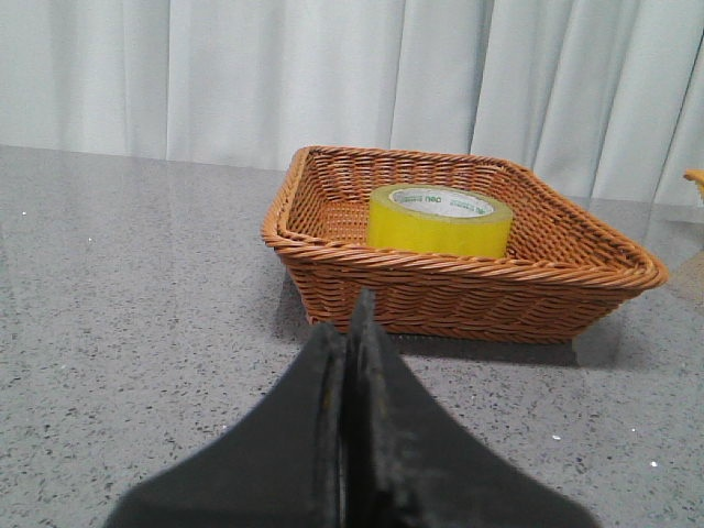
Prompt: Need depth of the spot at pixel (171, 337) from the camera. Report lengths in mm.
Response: Its depth is about 324 millimetres.

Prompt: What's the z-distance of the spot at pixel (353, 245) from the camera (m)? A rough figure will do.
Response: Approximately 0.30 metres.

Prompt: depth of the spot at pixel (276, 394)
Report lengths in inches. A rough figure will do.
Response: Depth: 3 inches.

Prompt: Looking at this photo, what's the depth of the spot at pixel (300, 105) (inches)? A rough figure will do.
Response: 30 inches, roughly.

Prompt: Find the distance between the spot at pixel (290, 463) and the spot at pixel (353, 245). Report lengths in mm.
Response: I'd say 232 millimetres.

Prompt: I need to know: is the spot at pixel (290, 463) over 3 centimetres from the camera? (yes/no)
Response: Yes

